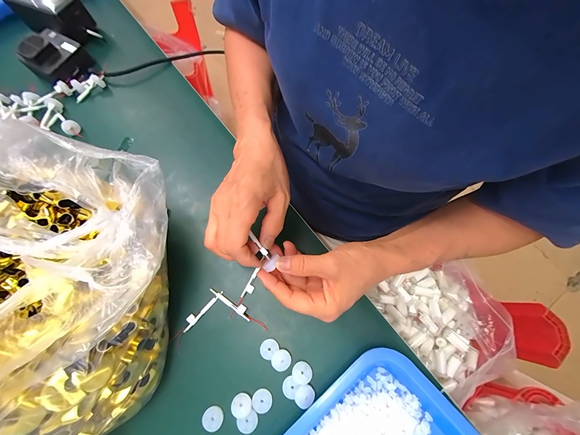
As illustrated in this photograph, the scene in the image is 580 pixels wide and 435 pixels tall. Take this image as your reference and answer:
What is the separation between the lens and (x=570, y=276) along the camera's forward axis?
101.9 centimetres

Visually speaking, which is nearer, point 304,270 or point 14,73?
point 304,270

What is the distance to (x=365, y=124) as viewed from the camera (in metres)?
0.221

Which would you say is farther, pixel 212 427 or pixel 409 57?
pixel 212 427

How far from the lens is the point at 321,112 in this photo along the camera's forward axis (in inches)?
9.47

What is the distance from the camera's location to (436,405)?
0.252 metres

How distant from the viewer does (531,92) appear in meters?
0.153

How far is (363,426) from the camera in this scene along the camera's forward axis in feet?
0.811

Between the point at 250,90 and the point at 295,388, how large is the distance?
0.334 meters

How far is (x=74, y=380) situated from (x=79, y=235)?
4.31 inches

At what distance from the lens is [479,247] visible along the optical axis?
10.86 inches

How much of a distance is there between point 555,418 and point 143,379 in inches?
28.86

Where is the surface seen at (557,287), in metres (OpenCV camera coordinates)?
(1.079, 0.281, 1.015)

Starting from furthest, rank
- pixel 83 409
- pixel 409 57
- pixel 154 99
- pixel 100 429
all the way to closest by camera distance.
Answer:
1. pixel 154 99
2. pixel 100 429
3. pixel 83 409
4. pixel 409 57

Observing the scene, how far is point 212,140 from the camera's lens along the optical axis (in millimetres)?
379

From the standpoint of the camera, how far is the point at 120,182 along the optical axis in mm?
250

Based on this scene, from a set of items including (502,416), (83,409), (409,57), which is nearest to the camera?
(409,57)

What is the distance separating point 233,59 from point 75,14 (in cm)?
33.0

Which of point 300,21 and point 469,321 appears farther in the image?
point 469,321

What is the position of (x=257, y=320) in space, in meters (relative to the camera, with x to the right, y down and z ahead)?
(-0.038, 0.120, 0.292)

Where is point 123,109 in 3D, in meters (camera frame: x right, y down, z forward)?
(-0.266, -0.173, 0.402)

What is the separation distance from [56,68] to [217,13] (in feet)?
0.923
